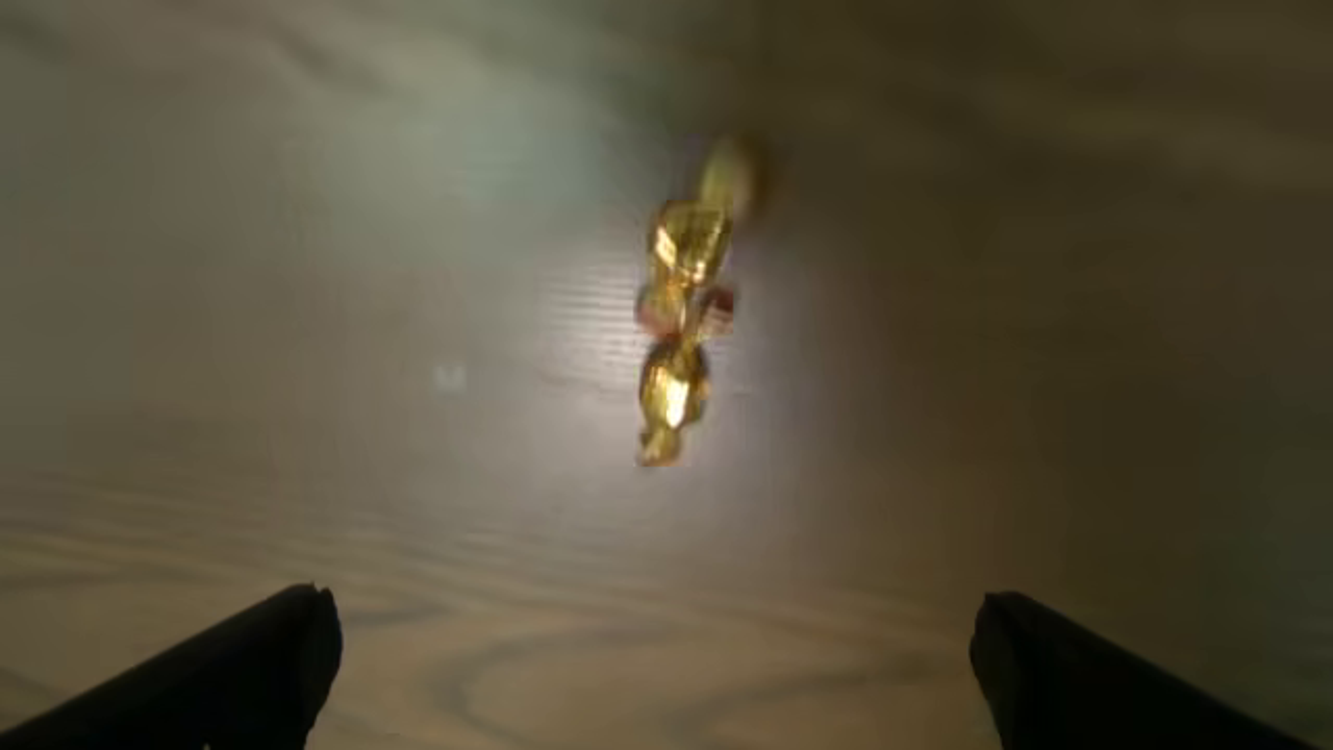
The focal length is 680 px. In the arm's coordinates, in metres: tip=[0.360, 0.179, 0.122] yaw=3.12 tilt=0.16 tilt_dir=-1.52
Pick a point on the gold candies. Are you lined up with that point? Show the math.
Gold candies: pixel (677, 313)
Spot straight below the gripper: (674, 345)
Error right in the picture: about 0.001 m
Error up in the picture: about 0.010 m
Picture right, in the arm's axes = (cos(yaw), sin(yaw)) = (cos(3.12), sin(3.12)) = (-1.000, 0.022)
Picture up, in the arm's axes = (-sin(yaw), cos(yaw)) = (-0.022, -1.000)
Move = error right * picture right + error up * picture up = 0.001 * (-1.000, 0.022) + 0.010 * (-0.022, -1.000) = (-0.001, -0.010) m
Target = tip + move = (0.360, 0.179) + (-0.001, -0.010) = (0.359, 0.169) m
Distance to move = sqrt((-0.001)^2 + (-0.010)^2) = 0.010 m
Lined up (within 0.02 m)? 0.010 < 0.02, so yes
